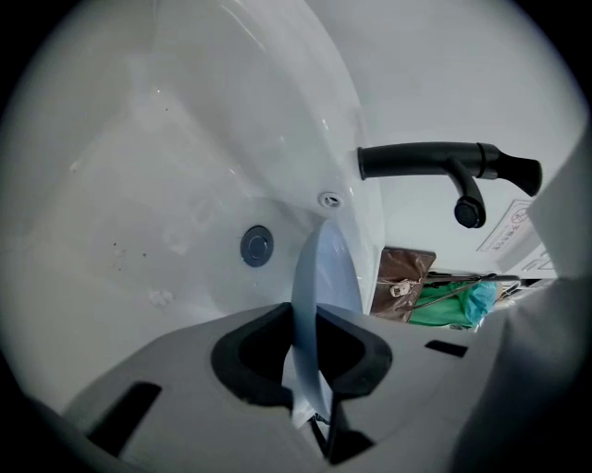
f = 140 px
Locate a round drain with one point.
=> [258, 246]
